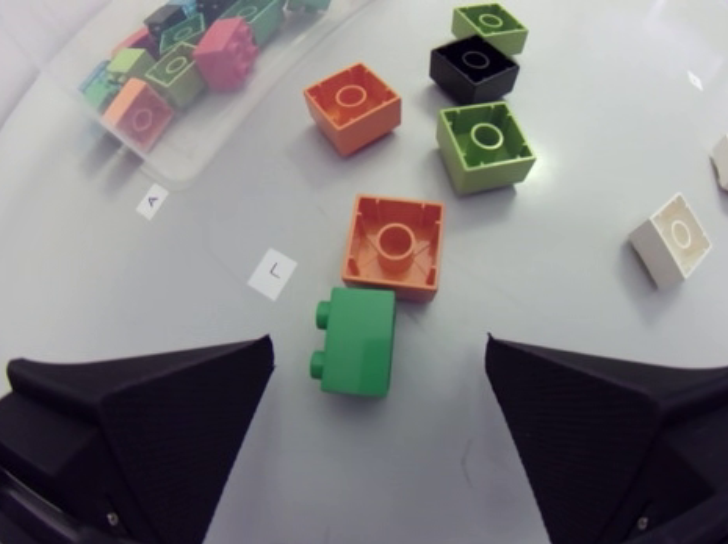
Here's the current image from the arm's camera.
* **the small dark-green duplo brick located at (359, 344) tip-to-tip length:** 31 mm
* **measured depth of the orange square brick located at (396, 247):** 128 mm
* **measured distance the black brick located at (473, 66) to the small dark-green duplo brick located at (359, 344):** 133 mm
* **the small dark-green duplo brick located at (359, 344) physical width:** 19 mm
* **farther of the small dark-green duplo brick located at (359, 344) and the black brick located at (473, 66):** the black brick
